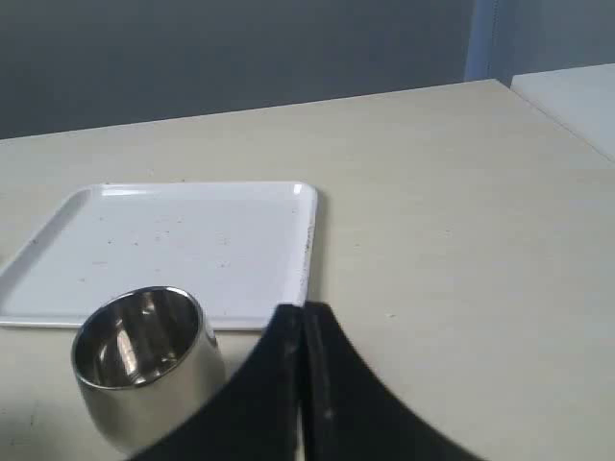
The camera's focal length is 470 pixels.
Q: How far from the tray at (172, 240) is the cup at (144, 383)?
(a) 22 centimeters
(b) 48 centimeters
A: (a) 22 centimeters
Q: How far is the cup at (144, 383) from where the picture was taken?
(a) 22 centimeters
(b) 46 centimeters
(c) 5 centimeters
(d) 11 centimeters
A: (a) 22 centimeters
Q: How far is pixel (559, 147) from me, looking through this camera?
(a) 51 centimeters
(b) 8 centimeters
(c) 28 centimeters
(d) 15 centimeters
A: (a) 51 centimeters
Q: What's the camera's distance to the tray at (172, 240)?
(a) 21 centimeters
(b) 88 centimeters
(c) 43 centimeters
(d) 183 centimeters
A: (c) 43 centimeters
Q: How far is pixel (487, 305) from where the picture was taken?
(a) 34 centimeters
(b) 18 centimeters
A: (a) 34 centimeters
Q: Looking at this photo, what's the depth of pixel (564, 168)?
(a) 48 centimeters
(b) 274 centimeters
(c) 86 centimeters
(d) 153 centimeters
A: (a) 48 centimeters
